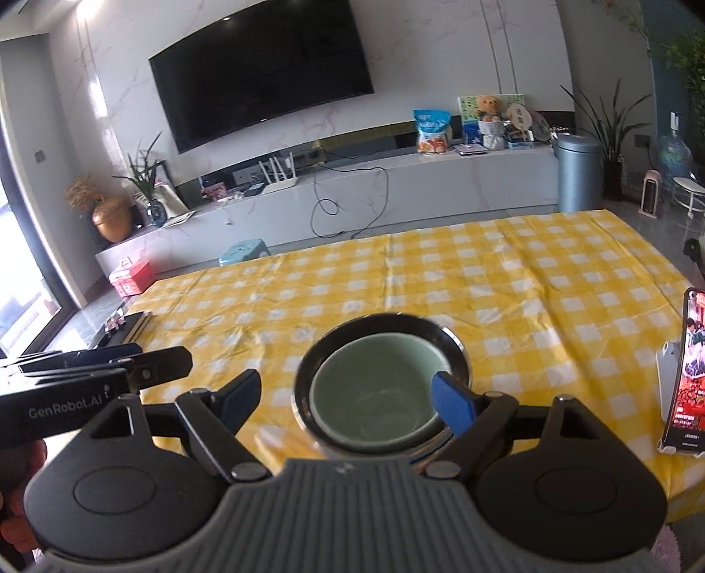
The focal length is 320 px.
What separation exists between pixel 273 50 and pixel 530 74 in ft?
4.574

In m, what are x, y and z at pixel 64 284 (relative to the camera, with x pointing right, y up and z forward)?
(-2.246, 0.102, 1.902)

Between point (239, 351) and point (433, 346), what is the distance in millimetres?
323

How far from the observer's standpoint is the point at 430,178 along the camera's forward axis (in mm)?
1529

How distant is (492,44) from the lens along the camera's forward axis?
1254mm

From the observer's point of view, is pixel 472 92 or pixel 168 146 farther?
pixel 168 146

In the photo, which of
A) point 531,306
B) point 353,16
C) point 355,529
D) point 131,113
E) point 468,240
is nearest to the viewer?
point 355,529

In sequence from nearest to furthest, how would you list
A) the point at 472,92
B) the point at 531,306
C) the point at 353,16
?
the point at 531,306
the point at 353,16
the point at 472,92

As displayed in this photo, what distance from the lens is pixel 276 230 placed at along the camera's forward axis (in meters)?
1.766

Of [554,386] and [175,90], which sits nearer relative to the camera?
[554,386]

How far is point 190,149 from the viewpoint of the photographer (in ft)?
5.470

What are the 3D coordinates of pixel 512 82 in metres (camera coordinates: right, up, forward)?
(0.906, 1.174, 1.362)

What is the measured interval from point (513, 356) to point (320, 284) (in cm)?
34.1

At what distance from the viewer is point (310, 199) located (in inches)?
65.02

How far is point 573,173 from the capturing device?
120.9 cm

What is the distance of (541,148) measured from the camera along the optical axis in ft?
4.514

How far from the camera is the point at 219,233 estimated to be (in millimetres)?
1809

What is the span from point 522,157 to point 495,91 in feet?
1.387

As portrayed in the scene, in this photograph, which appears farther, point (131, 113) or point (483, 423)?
point (131, 113)

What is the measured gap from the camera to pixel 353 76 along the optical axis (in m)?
1.395

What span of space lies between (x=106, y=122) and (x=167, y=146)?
624mm

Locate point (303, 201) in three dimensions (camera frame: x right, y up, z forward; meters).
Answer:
(-0.228, 0.495, 1.663)

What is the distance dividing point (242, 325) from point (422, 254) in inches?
13.20
